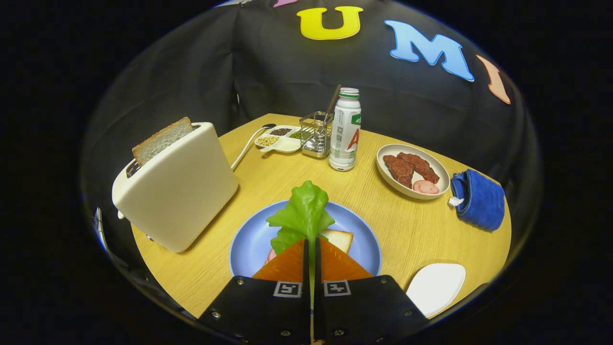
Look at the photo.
The white bottle at 347,110: how wide, in millimetres?
56 mm
How far apart, point to point, are the bread slice at 339,237 and the white bottle at 347,110, in millimetres?
247 mm
Give the depth of the blue plate at 250,248 relative to the camera. In millimetres, please.
196 mm
